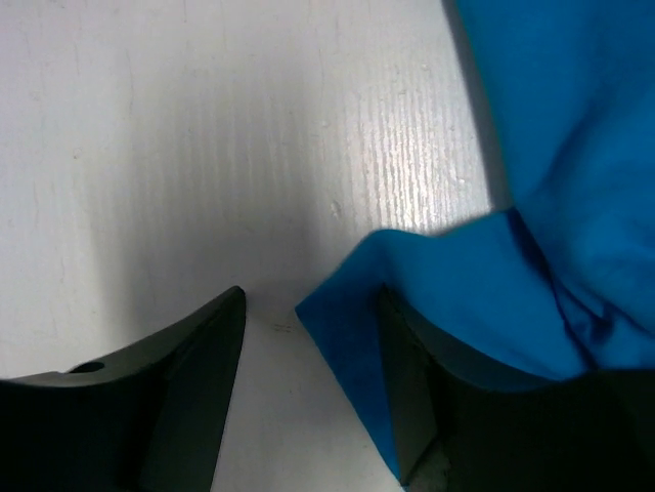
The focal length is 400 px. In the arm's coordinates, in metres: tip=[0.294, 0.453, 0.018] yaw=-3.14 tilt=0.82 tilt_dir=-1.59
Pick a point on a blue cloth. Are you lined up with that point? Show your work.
Blue cloth: at (542, 284)
Going straight down, the gripper lands at: (310, 296)
Error right in the picture: about 0.084 m
Error up in the picture: about 0.006 m
Picture right, in the arm's axes = (cos(yaw), sin(yaw)) = (cos(-3.14), sin(-3.14)) = (-1.000, -0.002)
Picture up, in the arm's axes = (-sin(yaw), cos(yaw)) = (0.002, -1.000)
Move = error right * picture right + error up * picture up = 0.084 * (-1.000, -0.002) + 0.006 * (0.002, -1.000) = (-0.084, -0.006) m
Target = tip + move = (0.294, 0.453) + (-0.084, -0.006) = (0.210, 0.447) m
Length of the move = sqrt((-0.084)^2 + (-0.006)^2) = 0.084 m
Lined up (within 0.02 m)? 0.084 >= 0.02, so no
